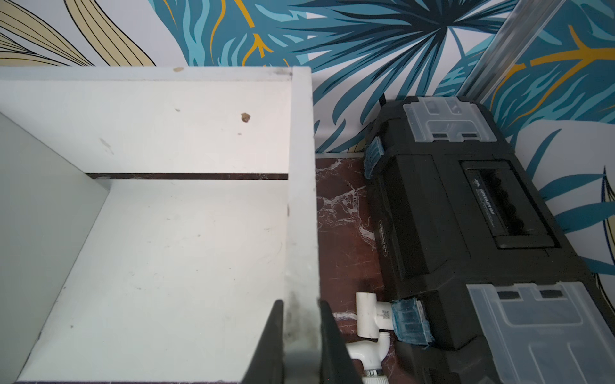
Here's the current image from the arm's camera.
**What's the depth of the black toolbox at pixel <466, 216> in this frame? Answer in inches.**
11.0 inches

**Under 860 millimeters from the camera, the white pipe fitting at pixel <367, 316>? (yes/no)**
Yes

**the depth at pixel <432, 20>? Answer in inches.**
13.3 inches

